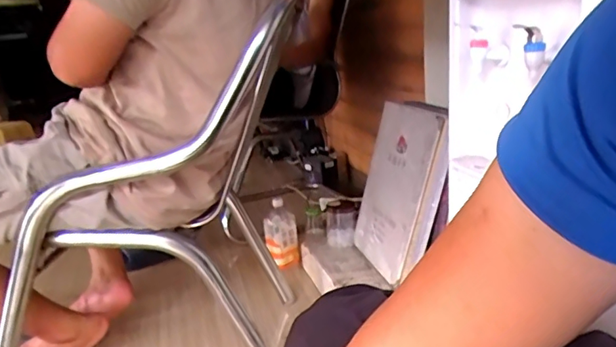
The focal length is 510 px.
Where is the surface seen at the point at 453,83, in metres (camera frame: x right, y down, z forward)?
(0.241, -0.148, 0.843)

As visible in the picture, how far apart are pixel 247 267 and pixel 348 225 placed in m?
0.470

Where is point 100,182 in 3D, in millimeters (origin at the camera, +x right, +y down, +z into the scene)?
(-336, 14, 825)

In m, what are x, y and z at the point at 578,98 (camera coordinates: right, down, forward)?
(0.130, -0.036, 0.246)

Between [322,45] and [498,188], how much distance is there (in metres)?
1.908

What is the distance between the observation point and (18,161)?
0.791 m

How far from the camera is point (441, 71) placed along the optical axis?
1.458 metres

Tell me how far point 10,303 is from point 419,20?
200.0 cm

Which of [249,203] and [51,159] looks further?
[249,203]

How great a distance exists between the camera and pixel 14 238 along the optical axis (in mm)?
857

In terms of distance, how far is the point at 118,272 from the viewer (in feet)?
4.106

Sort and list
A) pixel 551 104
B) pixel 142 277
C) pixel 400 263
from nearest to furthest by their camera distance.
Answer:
pixel 551 104
pixel 400 263
pixel 142 277

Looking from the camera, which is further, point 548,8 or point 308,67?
point 308,67

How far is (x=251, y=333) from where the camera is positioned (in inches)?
39.34

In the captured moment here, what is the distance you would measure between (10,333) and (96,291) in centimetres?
32.9

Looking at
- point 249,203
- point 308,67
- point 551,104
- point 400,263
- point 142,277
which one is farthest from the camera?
point 249,203

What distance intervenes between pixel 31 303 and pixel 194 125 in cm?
45.6

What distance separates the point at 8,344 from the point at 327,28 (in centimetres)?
168.2

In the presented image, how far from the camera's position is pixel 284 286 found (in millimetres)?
1497

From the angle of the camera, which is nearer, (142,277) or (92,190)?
(92,190)

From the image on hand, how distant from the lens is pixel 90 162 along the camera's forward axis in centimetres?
83.8

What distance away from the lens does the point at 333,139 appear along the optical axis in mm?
2695

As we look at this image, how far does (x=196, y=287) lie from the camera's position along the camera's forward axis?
1.537 m
